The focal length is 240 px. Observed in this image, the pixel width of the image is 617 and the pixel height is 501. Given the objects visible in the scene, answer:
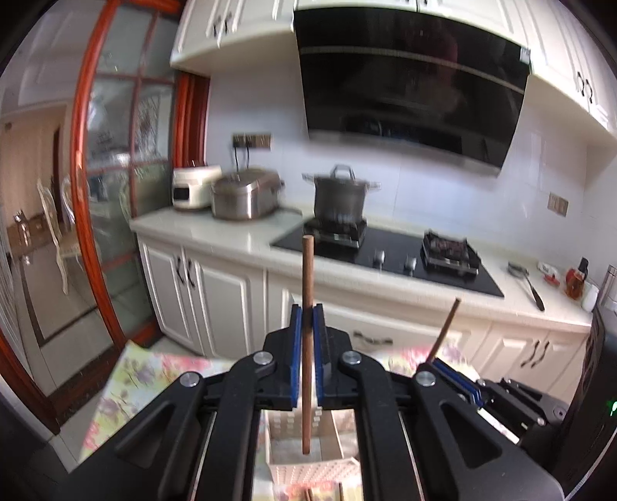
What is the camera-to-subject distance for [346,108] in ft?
2.74

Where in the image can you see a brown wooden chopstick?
[307,277]

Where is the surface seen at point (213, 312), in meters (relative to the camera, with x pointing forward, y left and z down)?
(0.923, 0.392, 0.248)

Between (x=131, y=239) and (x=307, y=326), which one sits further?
(x=131, y=239)

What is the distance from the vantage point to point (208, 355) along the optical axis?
108.0 cm

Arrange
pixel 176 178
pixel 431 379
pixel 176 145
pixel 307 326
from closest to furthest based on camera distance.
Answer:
pixel 431 379 → pixel 307 326 → pixel 176 178 → pixel 176 145

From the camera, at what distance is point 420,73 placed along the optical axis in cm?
60.5

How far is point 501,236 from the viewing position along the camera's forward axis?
0.92 metres

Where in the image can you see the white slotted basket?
(309, 468)

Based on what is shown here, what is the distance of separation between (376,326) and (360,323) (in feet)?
0.17

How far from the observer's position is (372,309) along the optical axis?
2.176 feet

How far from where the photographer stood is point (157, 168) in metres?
1.16

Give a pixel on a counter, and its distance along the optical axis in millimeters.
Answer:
(231,234), 846 millimeters

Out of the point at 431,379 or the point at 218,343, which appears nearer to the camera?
the point at 431,379

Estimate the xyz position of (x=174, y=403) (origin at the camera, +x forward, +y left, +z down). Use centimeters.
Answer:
(5.2, 3.9, 4.4)

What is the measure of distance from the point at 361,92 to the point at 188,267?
974 millimetres

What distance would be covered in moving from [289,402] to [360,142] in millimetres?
1143

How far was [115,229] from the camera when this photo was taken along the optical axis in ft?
3.21

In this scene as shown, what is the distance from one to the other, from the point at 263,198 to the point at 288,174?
0.28 m

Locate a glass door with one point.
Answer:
(112, 192)

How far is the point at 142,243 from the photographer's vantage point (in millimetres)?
947

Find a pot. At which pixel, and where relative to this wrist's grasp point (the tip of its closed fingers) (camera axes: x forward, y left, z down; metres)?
[339,192], offset (0.657, -0.111, -0.243)
